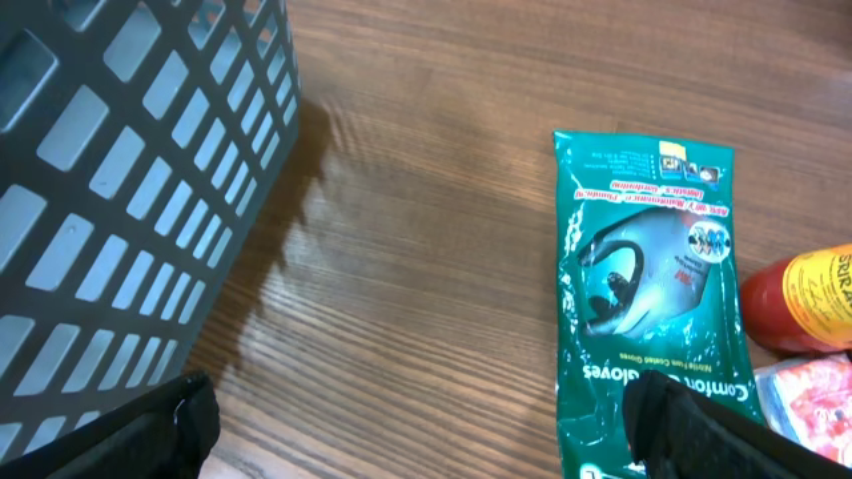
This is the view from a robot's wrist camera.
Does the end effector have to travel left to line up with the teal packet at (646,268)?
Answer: No
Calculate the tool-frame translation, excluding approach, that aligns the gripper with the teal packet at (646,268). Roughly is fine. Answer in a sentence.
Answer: It's 0.15 meters right and 0.08 meters down in the gripper's frame.
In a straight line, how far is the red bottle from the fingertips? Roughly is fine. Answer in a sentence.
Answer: It's 0.28 meters.
